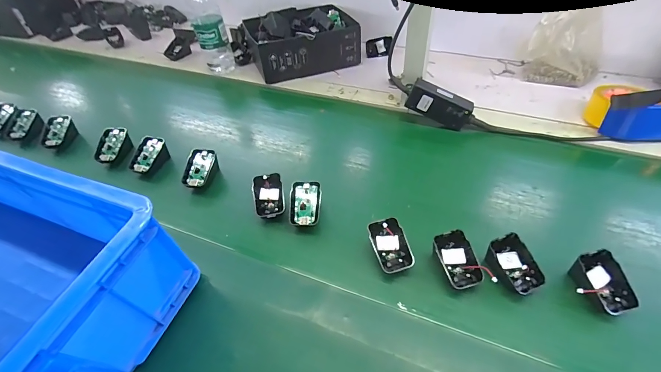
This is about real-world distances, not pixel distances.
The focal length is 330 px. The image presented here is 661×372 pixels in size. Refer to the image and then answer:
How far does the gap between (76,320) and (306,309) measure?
0.216 meters

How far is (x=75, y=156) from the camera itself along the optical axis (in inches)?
27.89

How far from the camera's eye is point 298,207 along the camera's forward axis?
0.488 m

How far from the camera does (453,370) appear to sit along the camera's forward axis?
13.10 inches

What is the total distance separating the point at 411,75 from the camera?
630mm

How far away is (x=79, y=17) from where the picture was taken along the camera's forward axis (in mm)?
1199

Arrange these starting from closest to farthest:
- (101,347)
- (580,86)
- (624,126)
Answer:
(101,347) < (624,126) < (580,86)

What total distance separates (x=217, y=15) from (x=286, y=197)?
510 millimetres

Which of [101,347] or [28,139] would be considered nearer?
[101,347]

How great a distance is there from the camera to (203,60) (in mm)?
864

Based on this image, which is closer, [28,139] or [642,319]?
[642,319]

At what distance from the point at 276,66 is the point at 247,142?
217 mm

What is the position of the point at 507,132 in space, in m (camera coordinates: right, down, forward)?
(0.328, -0.100, 0.606)

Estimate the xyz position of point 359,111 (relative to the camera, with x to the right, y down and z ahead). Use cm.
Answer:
(6.2, -15.4, 69.1)

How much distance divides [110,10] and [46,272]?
1.095 meters

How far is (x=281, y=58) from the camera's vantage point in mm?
756

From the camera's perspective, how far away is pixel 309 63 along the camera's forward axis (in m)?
0.778

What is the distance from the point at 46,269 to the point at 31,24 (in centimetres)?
118.7

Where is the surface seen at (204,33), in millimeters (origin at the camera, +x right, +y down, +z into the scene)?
(-282, -342, 769)

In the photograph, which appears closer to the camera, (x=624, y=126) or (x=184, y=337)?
(x=184, y=337)

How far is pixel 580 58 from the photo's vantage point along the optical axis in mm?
671

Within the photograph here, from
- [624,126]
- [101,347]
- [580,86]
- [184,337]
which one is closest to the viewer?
[101,347]

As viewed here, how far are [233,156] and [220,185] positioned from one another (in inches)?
2.45
